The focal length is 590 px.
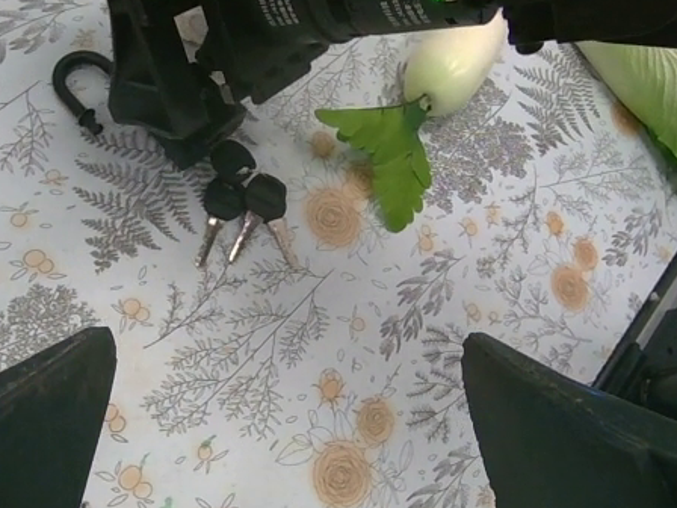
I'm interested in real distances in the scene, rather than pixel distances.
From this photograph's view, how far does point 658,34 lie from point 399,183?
25.1cm

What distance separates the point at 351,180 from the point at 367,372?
5.46 inches

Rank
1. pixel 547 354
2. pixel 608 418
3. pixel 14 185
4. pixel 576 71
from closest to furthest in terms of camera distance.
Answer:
pixel 608 418 → pixel 14 185 → pixel 547 354 → pixel 576 71

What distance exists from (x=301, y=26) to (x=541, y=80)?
384 millimetres

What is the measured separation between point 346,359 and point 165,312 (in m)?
0.122

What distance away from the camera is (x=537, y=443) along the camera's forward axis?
0.106m

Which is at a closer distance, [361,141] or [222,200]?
[222,200]

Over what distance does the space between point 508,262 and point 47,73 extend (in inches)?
14.16

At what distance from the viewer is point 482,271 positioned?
467 millimetres

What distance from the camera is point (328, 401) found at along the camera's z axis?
1.231 feet

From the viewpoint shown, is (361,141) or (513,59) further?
(513,59)

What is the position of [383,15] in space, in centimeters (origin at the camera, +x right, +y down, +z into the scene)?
(1.7, -9.3, 23.5)

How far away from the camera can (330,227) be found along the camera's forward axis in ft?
1.364

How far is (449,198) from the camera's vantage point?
1.559 ft

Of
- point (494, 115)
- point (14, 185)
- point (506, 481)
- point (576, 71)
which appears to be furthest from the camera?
point (576, 71)

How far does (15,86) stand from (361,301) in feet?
0.842

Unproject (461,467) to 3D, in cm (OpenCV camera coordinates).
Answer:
(8.3, 14.6, 40.5)

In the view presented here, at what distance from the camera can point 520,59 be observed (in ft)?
1.862

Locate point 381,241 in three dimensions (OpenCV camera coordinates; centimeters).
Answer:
(3.0, -0.9, 43.2)

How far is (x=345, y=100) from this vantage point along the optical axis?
0.457m

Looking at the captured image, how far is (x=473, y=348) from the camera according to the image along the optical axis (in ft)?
0.474

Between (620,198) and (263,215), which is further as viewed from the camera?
(620,198)

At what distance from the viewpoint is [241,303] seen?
368 mm
